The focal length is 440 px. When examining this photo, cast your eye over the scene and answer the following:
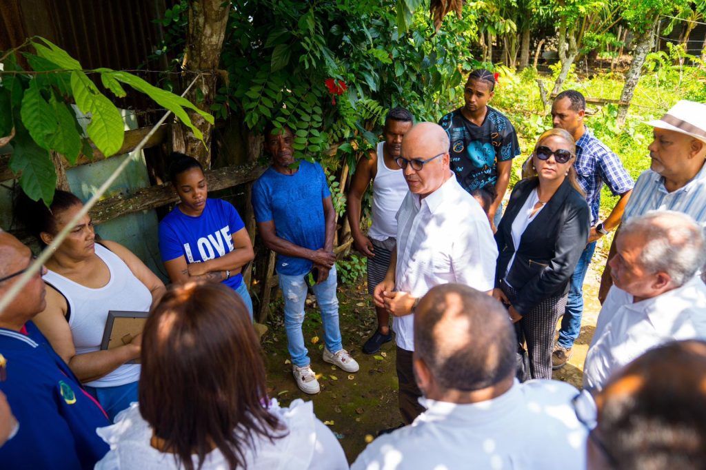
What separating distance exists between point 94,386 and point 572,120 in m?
3.88

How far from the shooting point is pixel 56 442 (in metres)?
1.59

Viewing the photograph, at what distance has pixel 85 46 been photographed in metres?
3.63

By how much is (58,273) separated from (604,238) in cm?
631

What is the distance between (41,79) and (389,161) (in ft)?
8.53

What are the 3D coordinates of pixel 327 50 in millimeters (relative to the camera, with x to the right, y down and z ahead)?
(-196, -1398, 3371)

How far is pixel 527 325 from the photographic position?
3131 millimetres

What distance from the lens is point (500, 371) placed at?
1.27 meters

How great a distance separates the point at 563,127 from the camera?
3797 mm

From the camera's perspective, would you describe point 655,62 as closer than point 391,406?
No

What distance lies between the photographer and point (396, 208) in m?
3.73

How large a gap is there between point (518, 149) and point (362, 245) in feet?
5.90

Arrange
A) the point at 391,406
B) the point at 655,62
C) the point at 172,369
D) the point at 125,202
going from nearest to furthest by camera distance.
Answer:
the point at 172,369, the point at 125,202, the point at 391,406, the point at 655,62

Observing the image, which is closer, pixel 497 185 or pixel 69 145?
pixel 69 145

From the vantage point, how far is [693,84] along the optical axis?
37.4ft

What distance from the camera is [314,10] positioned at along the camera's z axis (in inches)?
139

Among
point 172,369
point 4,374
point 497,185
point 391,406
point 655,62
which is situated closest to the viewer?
point 172,369

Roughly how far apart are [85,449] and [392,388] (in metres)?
2.52

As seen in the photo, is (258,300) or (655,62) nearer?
(258,300)

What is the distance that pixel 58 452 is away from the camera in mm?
1599

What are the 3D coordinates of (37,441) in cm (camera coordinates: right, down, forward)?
(-109, 71, 154)

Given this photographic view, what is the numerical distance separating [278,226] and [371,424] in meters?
1.70

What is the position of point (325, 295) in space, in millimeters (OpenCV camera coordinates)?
(-231, 517, 3768)
